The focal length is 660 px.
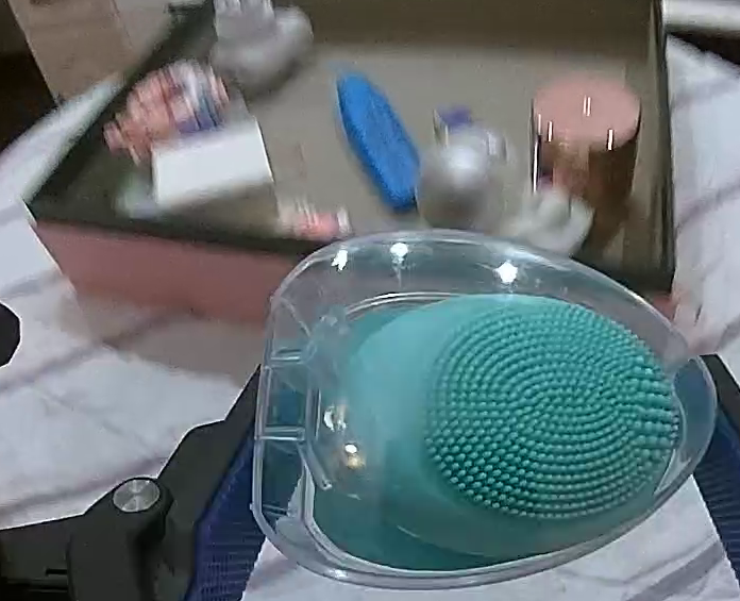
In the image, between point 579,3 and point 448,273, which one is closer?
point 448,273

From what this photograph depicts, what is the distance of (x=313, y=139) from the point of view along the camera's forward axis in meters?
0.343

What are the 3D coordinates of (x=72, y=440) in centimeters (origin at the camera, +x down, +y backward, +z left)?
(6.3, -25.6, 12.8)

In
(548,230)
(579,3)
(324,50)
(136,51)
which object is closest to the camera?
(548,230)

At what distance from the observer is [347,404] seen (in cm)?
9.5

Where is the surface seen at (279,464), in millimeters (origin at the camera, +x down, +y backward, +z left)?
(25, -96, 14)

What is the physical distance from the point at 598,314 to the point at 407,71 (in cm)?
30.5

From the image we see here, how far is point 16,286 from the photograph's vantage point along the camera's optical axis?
1.052 ft

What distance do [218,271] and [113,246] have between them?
5.5 centimetres

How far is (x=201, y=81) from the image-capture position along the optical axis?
0.301 meters

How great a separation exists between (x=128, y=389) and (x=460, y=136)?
17.4 cm

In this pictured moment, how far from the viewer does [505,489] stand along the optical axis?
8.5cm

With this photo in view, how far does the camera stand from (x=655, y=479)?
0.287 ft

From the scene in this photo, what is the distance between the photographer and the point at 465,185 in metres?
0.233

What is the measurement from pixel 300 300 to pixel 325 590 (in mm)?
137

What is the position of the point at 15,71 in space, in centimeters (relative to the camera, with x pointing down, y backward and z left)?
(-78.8, -213.1, 138.9)

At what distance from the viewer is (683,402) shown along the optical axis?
91mm

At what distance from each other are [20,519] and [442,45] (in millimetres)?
346

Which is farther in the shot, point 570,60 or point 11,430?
point 570,60

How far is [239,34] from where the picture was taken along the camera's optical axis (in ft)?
1.173

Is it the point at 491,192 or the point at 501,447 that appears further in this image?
the point at 491,192

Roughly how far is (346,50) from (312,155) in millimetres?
102

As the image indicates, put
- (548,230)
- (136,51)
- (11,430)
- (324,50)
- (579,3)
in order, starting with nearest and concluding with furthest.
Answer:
(548,230), (11,430), (579,3), (324,50), (136,51)
